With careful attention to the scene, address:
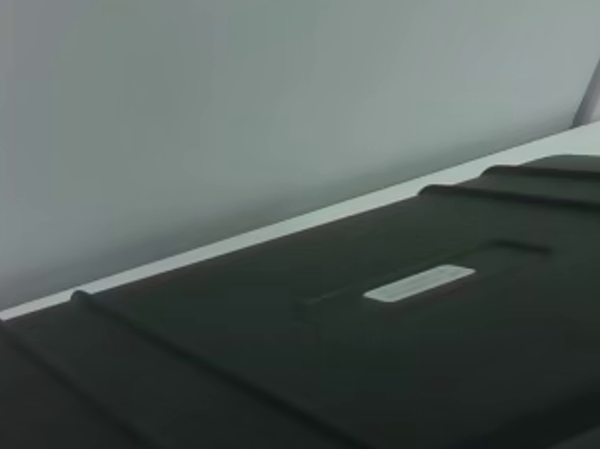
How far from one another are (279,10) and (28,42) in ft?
0.352

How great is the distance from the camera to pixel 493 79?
598 millimetres

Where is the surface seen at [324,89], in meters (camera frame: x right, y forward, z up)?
(0.011, 0.540, 0.061)

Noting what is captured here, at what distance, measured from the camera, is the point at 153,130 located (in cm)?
50.6

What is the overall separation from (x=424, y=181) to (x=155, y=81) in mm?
187

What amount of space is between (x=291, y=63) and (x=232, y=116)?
3.5 centimetres

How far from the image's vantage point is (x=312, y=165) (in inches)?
22.82

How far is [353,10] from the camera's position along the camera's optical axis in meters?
0.511

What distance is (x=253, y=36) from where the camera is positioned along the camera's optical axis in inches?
19.37

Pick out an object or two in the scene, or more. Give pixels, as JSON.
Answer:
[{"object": "box", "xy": [385, 446]}, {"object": "small pale label", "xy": [420, 283]}]

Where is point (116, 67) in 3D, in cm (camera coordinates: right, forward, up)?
(-7.2, 46.8, 6.2)

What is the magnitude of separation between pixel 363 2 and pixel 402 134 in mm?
103

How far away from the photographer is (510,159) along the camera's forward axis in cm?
63.2

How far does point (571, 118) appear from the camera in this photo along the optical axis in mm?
661

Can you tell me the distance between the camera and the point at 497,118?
627 mm
